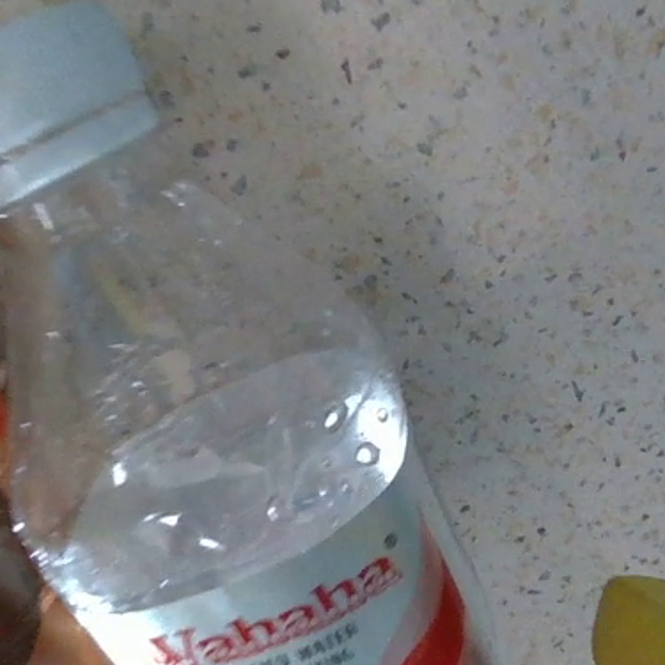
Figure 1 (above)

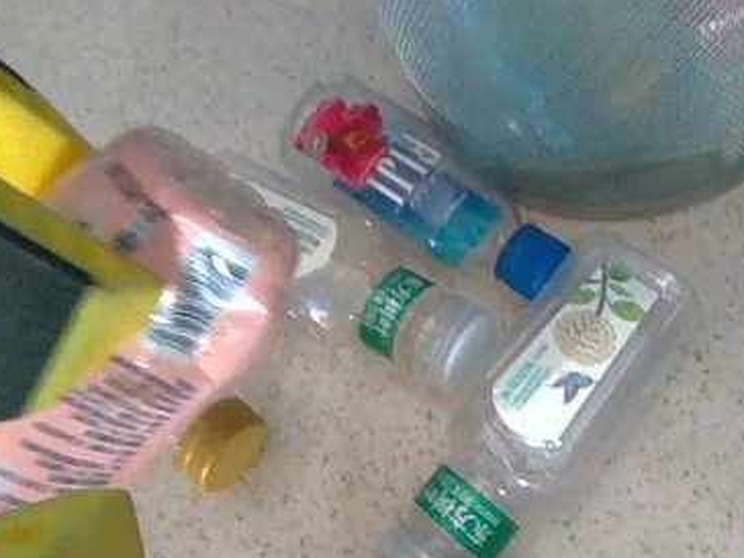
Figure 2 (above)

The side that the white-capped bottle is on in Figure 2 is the right.
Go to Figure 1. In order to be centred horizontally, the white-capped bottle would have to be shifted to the right.
